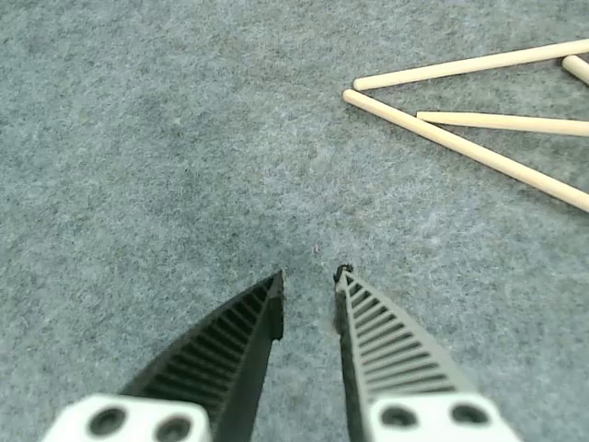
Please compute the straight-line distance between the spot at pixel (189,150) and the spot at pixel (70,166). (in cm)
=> Approx. 7 cm.
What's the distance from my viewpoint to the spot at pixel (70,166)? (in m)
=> Approx. 0.22 m.
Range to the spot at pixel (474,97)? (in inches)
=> Approx. 7 in.
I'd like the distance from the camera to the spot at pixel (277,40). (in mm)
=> Approx. 213 mm.
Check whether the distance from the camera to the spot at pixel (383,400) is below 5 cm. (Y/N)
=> N.
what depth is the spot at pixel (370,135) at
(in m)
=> Approx. 0.18 m.
